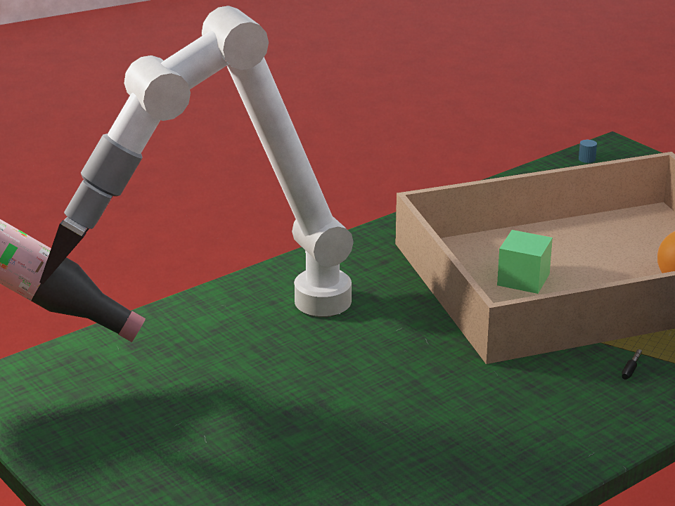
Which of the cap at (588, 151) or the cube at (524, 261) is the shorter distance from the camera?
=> cube
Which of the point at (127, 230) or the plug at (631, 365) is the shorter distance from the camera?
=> plug at (631, 365)
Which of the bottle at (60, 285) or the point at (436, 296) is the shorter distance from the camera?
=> bottle at (60, 285)
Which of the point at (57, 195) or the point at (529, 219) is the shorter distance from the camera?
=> point at (529, 219)
